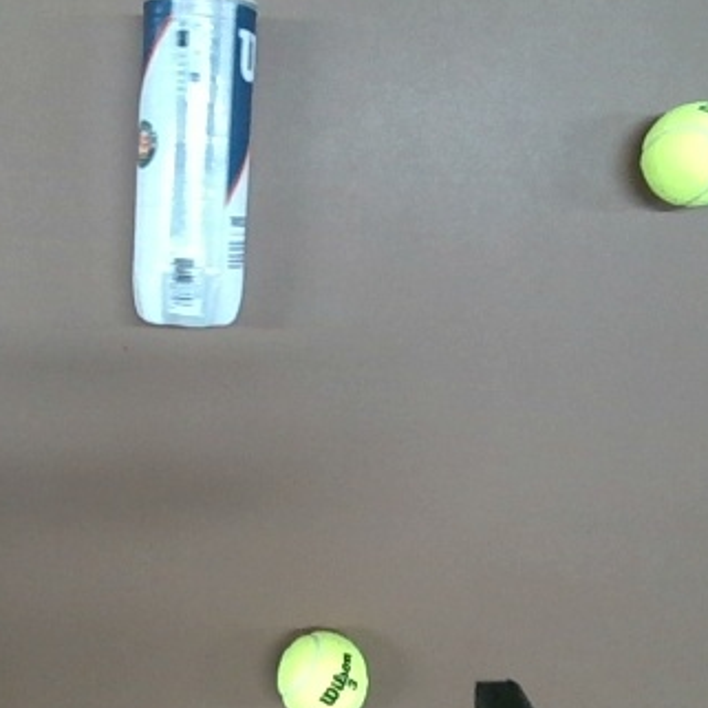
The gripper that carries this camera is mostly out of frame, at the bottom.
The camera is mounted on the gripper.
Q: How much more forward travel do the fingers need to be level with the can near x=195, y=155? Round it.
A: 40 centimeters.
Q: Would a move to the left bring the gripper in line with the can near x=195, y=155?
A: Yes.
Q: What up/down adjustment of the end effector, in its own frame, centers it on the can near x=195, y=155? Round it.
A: Up: 16 centimeters.
